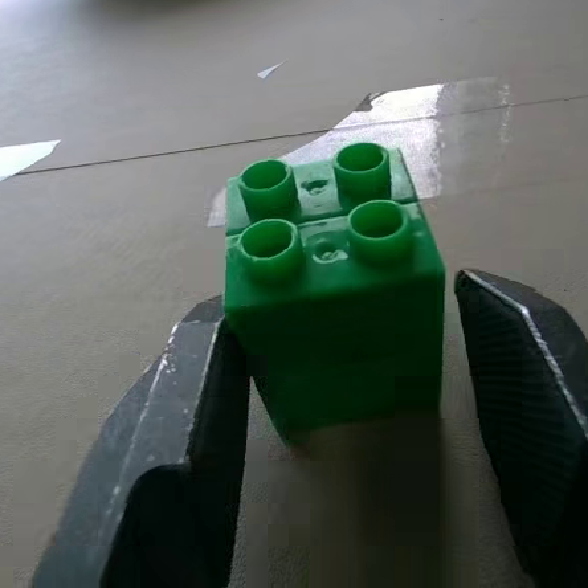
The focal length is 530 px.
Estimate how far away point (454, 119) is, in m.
0.156
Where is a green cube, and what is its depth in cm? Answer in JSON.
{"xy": [334, 301], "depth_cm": 7.5}
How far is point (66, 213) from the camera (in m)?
0.155
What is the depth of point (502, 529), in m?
0.076
